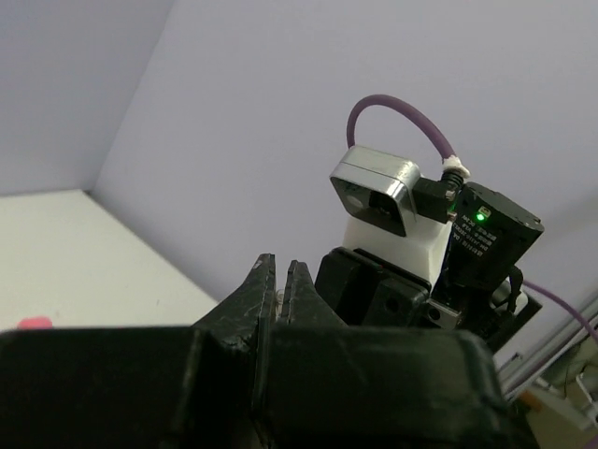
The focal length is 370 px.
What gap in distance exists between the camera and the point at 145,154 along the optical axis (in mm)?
859

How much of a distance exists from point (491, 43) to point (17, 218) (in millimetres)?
891

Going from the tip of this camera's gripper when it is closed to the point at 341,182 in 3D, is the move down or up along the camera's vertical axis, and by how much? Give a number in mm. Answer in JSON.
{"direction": "up", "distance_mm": 40}

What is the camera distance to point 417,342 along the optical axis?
0.034m

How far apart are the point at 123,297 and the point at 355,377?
28.01 inches

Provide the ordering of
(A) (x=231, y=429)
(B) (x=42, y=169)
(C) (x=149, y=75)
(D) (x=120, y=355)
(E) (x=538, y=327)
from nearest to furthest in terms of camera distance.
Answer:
(D) (x=120, y=355) < (A) (x=231, y=429) < (E) (x=538, y=327) < (B) (x=42, y=169) < (C) (x=149, y=75)

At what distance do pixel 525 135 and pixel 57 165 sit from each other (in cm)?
92.4

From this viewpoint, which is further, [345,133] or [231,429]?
[345,133]

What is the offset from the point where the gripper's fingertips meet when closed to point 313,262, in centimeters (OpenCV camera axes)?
(3.7, 5.7, 63.9)

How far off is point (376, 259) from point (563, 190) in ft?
1.930

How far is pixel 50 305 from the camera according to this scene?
0.560 metres

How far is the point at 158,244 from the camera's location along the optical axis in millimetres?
894

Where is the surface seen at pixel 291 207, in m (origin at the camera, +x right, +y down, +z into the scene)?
(-0.015, -0.044, 0.778)

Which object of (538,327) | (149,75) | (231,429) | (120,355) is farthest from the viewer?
(149,75)

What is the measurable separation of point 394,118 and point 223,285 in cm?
52.3

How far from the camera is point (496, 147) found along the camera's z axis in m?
0.641

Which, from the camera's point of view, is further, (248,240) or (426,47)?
(248,240)

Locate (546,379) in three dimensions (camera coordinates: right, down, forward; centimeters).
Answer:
(49.0, 30.0, 72.0)

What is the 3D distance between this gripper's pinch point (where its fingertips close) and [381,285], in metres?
0.061

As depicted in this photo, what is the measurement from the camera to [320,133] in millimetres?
732

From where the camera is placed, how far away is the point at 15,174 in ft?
2.334

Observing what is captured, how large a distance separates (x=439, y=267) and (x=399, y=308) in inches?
1.48

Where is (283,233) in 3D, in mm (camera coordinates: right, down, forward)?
(-33, 12, 795)

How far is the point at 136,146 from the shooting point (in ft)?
2.829

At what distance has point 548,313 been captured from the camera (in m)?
0.668

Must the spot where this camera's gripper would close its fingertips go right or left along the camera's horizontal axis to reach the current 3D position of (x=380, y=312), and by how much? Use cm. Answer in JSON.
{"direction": "right", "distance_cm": 4.7}
